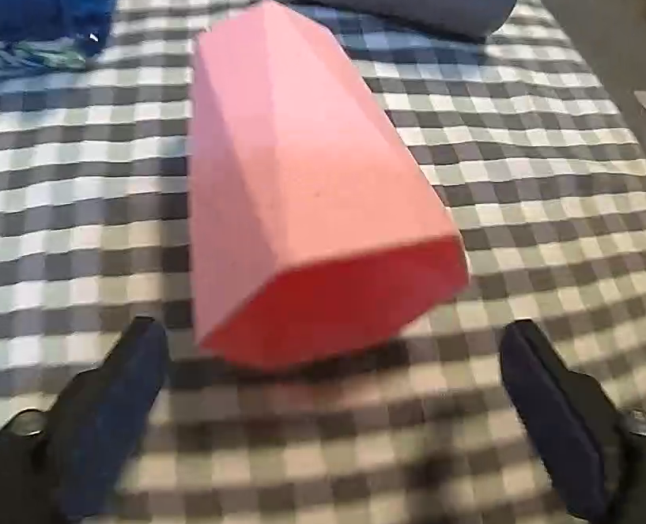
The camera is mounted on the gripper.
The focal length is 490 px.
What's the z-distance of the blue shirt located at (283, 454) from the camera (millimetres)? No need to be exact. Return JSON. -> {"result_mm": null}
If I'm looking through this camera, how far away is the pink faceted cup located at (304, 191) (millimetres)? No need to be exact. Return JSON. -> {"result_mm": 95}
